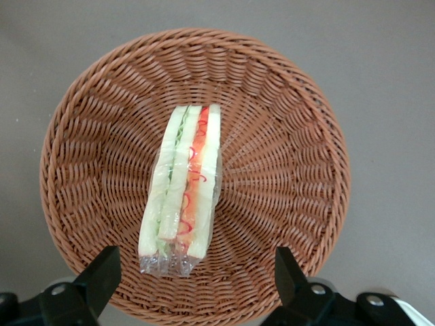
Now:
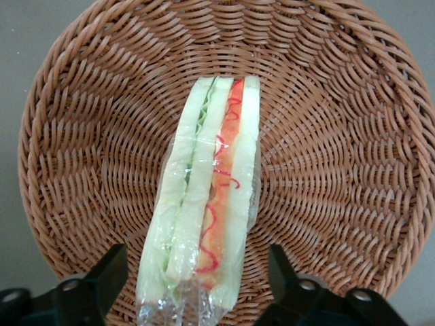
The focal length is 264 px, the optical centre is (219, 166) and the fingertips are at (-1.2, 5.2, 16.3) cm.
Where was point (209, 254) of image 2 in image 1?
[185, 223]
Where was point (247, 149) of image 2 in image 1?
[211, 155]
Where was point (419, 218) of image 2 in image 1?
[338, 200]
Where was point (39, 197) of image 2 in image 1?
[55, 201]
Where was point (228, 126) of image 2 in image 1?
[198, 140]
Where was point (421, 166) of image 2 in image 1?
[334, 163]
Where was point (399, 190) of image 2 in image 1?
[325, 182]
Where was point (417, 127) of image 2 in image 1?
[328, 136]
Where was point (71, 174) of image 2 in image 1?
[79, 182]
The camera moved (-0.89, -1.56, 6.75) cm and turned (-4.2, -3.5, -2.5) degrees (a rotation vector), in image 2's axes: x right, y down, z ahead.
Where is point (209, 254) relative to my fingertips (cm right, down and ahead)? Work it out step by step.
In image 1: (185, 223)
Lens distortion: small
Corrected for the turn = (185, 223) rotated by (4.2, 3.5, 2.5) degrees = (200, 202)
Disparity in y = 202 - 254 = -52 px
Pixels from centre = 202 - 166 = 36 px
Depth = (focal length × move down - pixels from centre × move ahead) / disparity = (264 × (-1.56) - 36 × 6.75) / (-52) = (-411.84 - 243) / (-52) = -654.84 / (-52) = 12.6 cm
Right of the camera = (x - centre x) × depth / focal length = (209 - 219) × 12.6 / 264 = -0.5 cm
Down from the camera = (y - centre y) × depth / focal length = (254 - 166) × 12.6 / 264 = 4.2 cm
From the fingertips = (right, down, depth) - fingertips = (-0.5, 4.2, 12.6) - (-1.2, 5.2, 16.3) = (0.7, -1.0, -3.7) cm
Would the fingertips close on that exact spot? maybe
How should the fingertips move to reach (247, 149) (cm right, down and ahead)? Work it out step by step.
In image 1: (211, 155)
Lens distortion: small
Corrected for the turn = (211, 155) rotated by (4.2, 3.5, 2.5) degrees = (228, 136)
Disparity in x = 228 - 247 = -19 px
Pixels from centre = 228 - 219 = 9 px
Depth = (focal length × move right - pixels from centre × move ahead) / disparity = (264 × (-0.89) - 9 × 6.75) / (-19) = (-234.96 - 60.75) / (-19) = -295.71 / (-19) = 15.6 cm
Right of the camera = (x - centre x) × depth / focal length = (247 - 219) × 15.6 / 264 = 1.7 cm
Down from the camera = (y - centre y) × depth / focal length = (149 - 166) × 15.6 / 264 = -1.0 cm
From the fingertips = (right, down, depth) - fingertips = (1.7, -1.0, 15.6) - (-1.2, 5.2, 16.3) = (2.9, -6.2, -0.7) cm
Would the fingertips close on that exact spot? no
